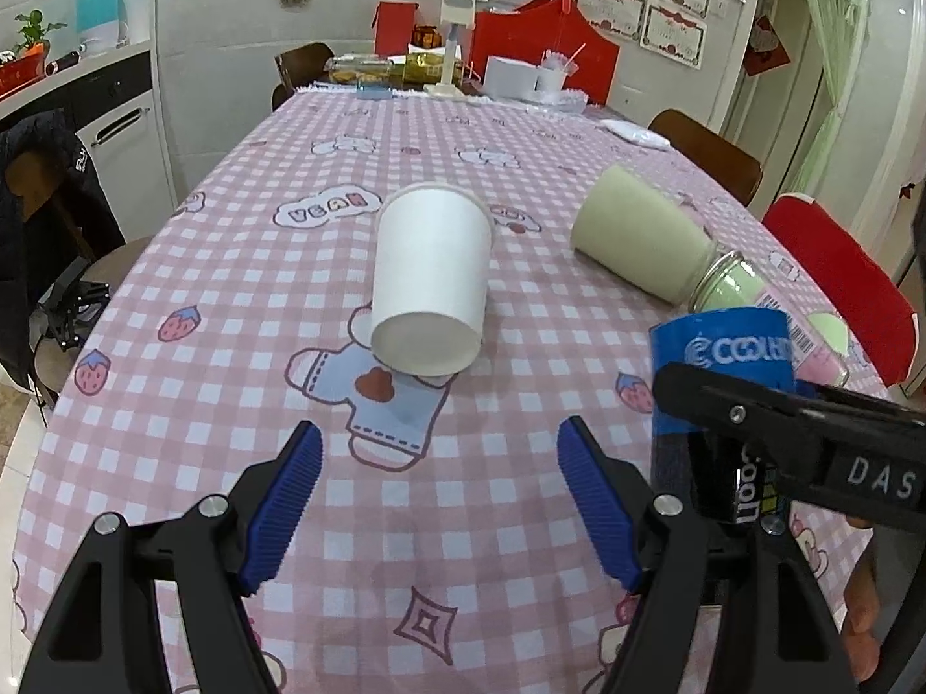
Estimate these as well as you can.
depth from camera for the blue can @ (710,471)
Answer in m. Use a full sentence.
From the lens, the blue can @ (710,471) is about 0.106 metres away.
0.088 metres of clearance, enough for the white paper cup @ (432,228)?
Yep
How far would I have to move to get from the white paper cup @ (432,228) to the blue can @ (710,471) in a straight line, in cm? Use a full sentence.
The Euclidean distance from the white paper cup @ (432,228) to the blue can @ (710,471) measures 16.6 centimetres.
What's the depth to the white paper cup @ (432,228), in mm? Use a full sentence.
The estimated depth of the white paper cup @ (432,228) from the camera is 201 millimetres.
